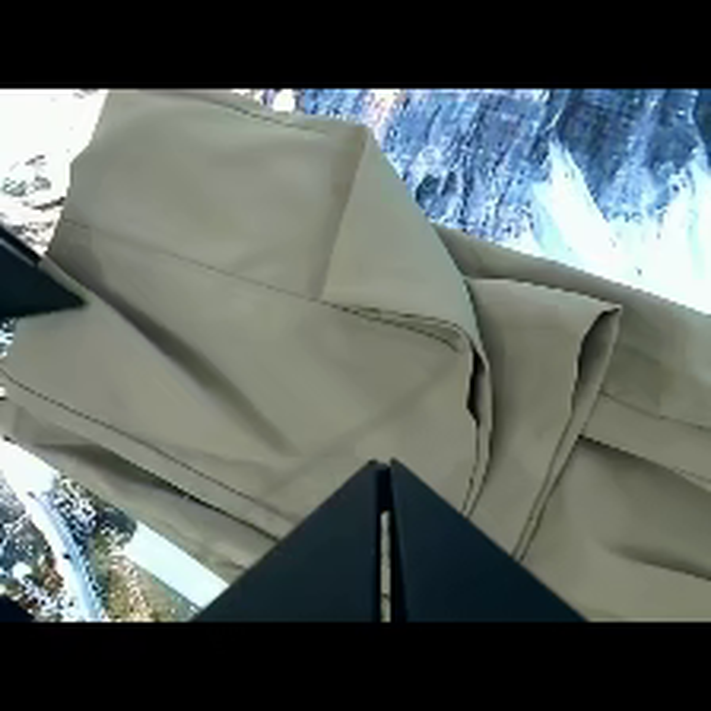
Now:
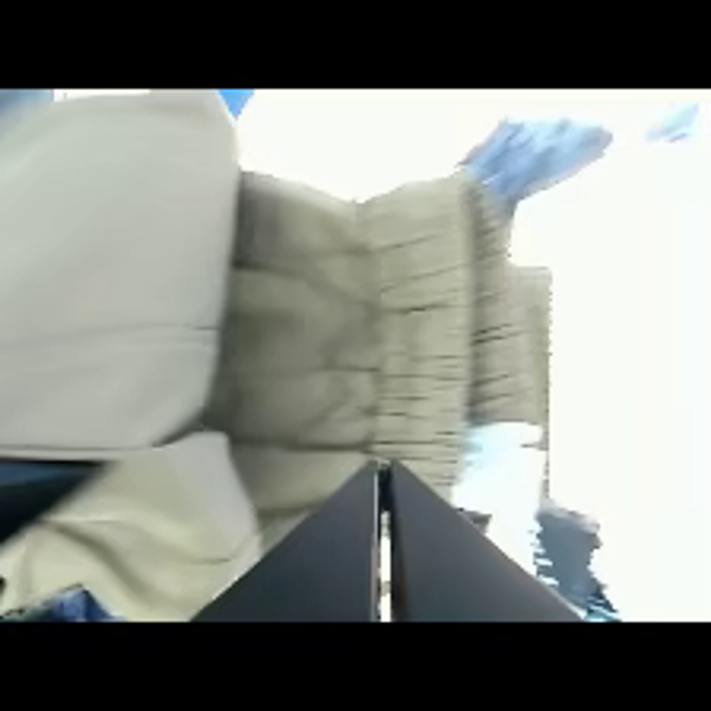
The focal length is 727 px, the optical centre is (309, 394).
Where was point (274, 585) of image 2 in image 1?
on the gripper
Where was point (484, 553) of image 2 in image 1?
on the gripper
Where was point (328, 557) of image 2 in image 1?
on the gripper
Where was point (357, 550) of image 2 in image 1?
on the gripper
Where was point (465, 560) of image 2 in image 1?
on the gripper
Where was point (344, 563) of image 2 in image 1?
on the gripper
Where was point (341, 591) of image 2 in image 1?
on the gripper
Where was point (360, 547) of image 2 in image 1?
on the gripper
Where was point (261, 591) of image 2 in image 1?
on the gripper
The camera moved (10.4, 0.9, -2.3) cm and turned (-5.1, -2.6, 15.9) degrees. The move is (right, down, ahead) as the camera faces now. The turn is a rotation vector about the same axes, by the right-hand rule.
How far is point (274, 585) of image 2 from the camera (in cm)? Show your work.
Same point in image 1: it moves with the camera, so can't triangulate
Depth by eye ≈ 10.6 cm
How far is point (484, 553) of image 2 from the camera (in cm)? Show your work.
Same point in image 1: it moves with the camera, so can't triangulate
Depth by eye ≈ 11.7 cm
